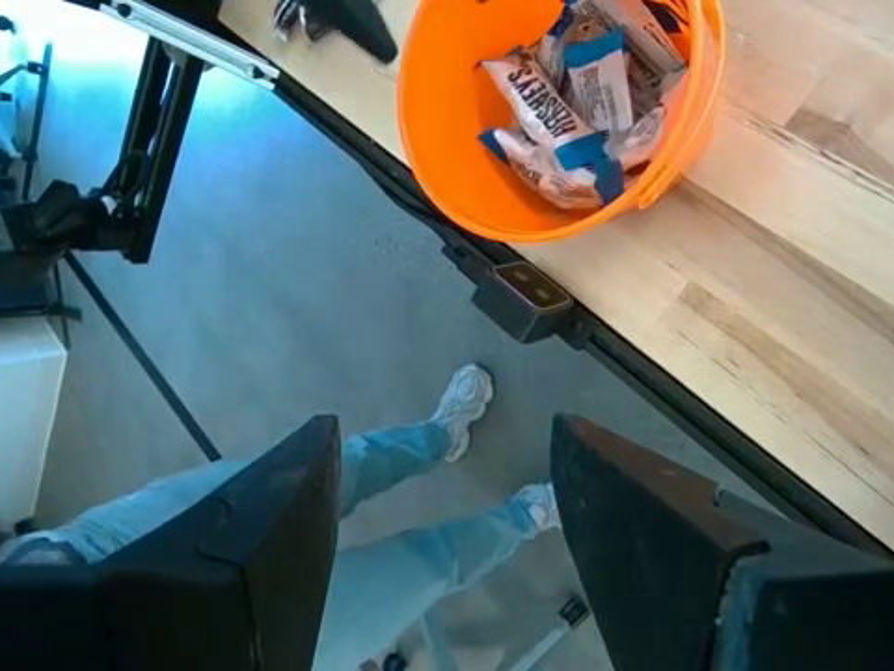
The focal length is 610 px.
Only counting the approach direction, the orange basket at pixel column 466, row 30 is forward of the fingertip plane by 26.2 cm.
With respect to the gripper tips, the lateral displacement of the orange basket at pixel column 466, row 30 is 2.6 cm to the right.
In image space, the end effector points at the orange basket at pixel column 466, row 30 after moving up.
